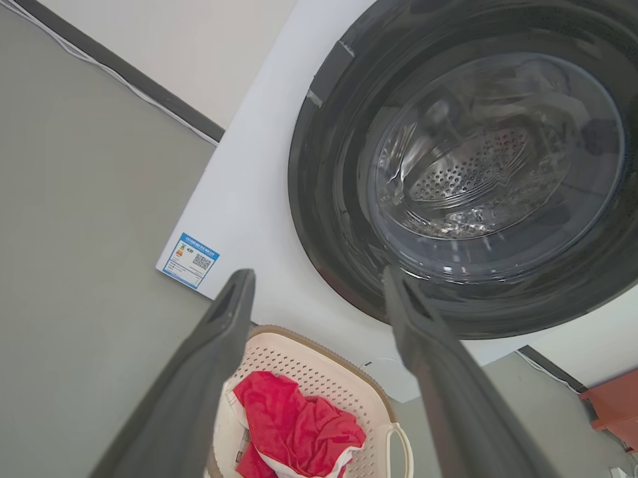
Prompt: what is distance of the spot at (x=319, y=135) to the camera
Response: 14.2 in

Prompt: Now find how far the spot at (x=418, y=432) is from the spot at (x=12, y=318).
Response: 29.9 in

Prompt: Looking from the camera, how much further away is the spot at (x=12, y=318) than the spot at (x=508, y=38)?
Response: 5.3 in

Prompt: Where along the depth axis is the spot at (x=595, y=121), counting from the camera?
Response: 13.6 in

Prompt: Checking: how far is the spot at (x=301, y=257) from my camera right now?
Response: 19.6 in

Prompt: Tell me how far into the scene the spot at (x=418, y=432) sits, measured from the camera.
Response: 28.0 in

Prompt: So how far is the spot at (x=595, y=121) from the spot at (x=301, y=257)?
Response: 15.8 in

